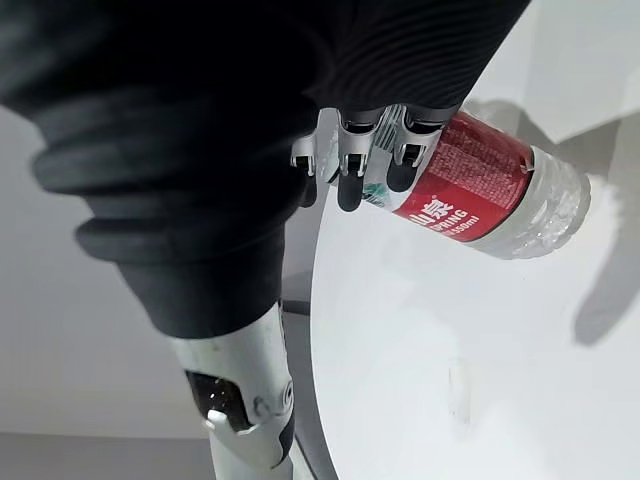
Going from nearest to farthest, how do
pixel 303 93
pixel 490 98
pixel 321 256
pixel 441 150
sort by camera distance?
pixel 303 93, pixel 441 150, pixel 490 98, pixel 321 256

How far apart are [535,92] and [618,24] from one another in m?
0.045

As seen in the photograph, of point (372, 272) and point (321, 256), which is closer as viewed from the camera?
point (372, 272)

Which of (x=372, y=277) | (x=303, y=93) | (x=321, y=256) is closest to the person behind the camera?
(x=303, y=93)

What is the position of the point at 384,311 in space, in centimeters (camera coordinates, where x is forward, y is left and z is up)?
(30.6, -7.4, -6.3)

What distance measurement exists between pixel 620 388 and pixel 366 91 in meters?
0.148

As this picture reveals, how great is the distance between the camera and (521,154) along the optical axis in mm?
136

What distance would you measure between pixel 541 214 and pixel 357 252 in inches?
10.25

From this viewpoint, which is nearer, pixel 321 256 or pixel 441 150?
pixel 441 150

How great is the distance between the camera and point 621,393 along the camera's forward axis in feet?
0.374

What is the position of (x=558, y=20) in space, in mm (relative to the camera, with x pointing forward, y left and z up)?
(165, -138, 128)

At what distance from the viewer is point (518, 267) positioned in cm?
16.9

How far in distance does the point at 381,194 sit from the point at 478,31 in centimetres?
9.0

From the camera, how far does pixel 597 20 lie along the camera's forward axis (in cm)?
14.3

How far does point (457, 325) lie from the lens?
20.7 cm

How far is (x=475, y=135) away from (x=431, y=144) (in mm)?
25

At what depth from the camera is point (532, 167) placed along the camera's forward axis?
13.5cm

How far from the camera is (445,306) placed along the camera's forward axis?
0.220 meters

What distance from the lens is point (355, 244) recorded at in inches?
16.10

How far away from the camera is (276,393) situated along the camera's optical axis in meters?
0.064

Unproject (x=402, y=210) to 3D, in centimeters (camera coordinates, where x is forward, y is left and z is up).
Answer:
(15.1, -4.5, 1.9)

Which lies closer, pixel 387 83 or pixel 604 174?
pixel 387 83
